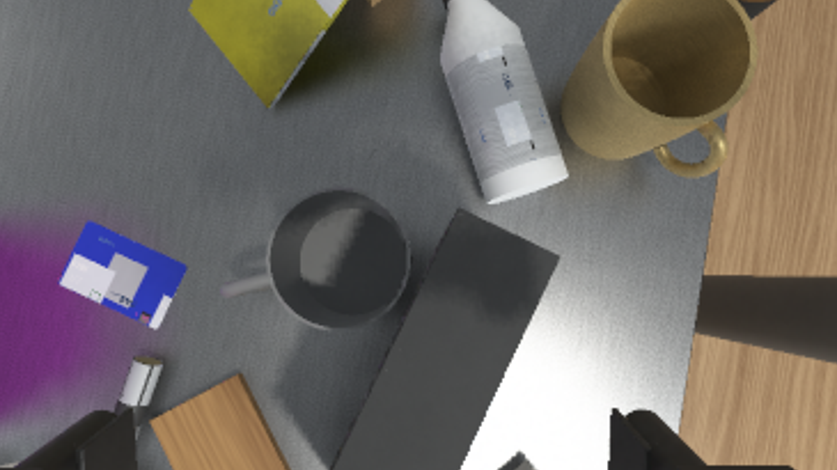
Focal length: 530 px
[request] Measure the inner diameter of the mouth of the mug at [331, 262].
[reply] 0.087 m.
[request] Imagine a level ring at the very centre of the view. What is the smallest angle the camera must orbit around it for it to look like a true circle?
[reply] 4°.
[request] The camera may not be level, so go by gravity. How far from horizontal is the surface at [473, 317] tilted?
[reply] 0°.
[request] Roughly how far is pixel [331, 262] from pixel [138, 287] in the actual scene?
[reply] 0.150 m.
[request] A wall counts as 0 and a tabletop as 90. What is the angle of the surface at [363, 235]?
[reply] 90°.
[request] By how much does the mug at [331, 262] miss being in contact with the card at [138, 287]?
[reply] 0.057 m.
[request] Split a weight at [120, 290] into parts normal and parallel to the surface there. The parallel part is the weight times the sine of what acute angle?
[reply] 0°.
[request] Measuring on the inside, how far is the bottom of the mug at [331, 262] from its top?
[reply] 0.072 m.
